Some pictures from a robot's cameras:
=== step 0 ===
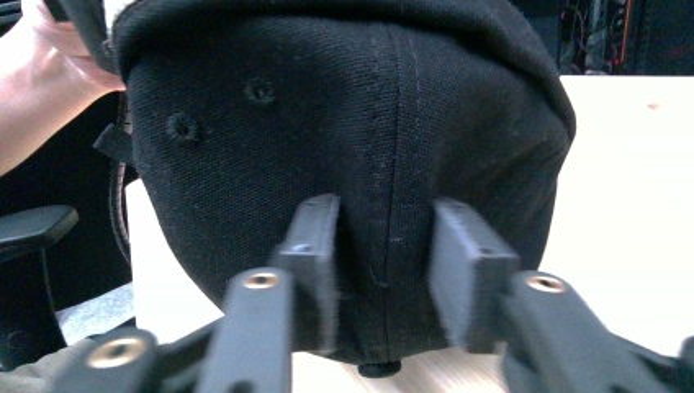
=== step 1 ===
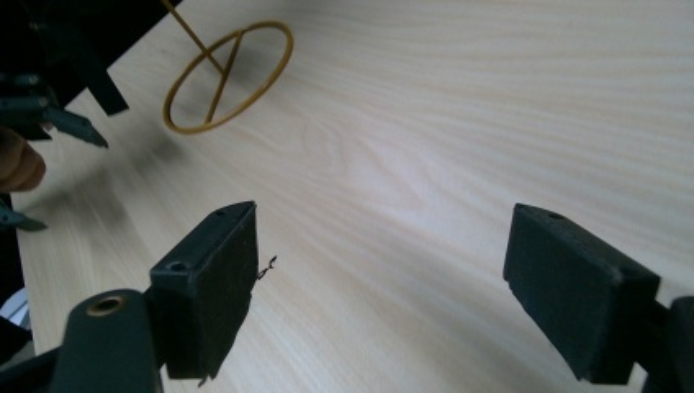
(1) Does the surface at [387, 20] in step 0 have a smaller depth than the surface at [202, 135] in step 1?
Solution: Yes
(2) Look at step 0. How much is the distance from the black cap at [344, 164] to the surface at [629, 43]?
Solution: About 1814 mm
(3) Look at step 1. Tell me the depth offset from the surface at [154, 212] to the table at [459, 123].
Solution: About -88 mm
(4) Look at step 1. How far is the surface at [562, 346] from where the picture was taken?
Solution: About 75 mm
